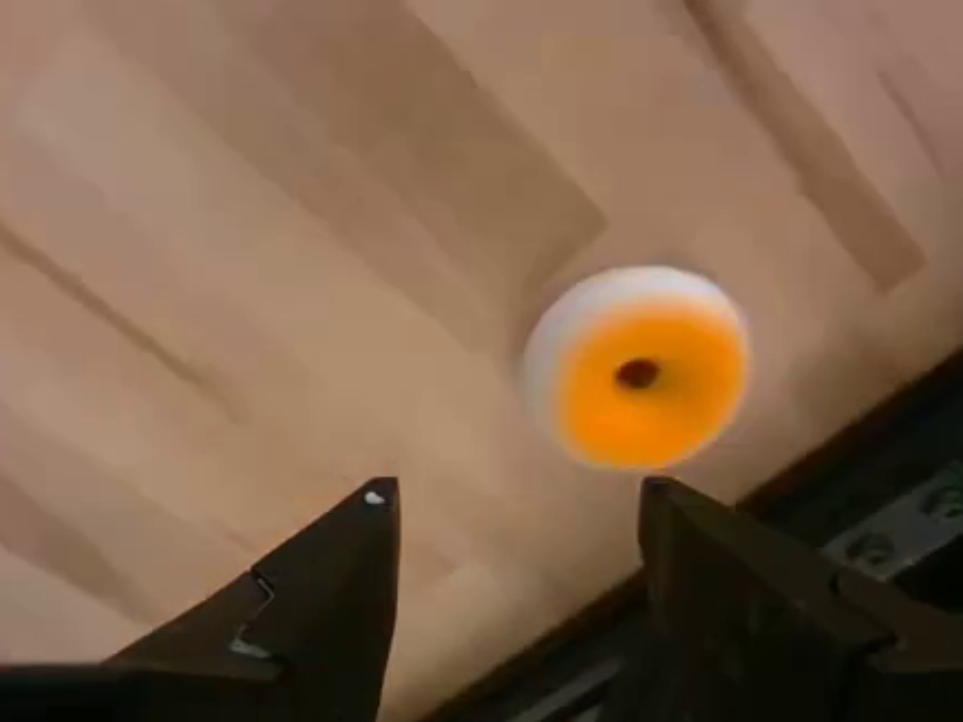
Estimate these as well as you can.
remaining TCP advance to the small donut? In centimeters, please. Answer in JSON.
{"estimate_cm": 5.1}
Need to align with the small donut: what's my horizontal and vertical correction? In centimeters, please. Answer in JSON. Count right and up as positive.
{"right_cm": 2.6, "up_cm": 1.1}
